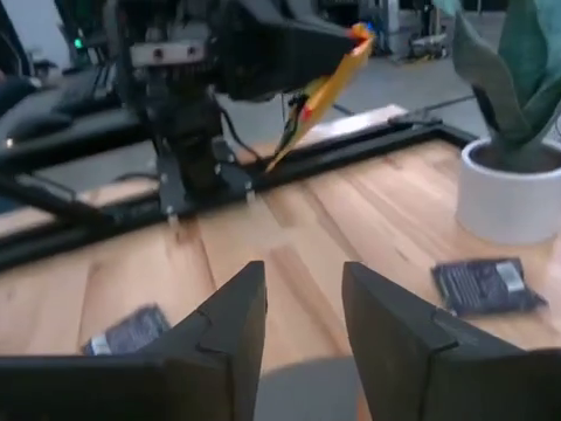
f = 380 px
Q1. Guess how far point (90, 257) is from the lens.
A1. Looking through the camera, point (90, 257) is about 46.4 cm away.

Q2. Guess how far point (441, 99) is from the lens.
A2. Looking through the camera, point (441, 99) is about 314.6 cm away.

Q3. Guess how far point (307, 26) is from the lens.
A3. Looking through the camera, point (307, 26) is about 19.6 cm away.

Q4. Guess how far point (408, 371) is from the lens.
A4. Looking through the camera, point (408, 371) is about 6.9 cm away.

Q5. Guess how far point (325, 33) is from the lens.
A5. Looking through the camera, point (325, 33) is about 19.2 cm away.

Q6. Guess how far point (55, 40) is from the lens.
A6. Looking through the camera, point (55, 40) is about 438.5 cm away.

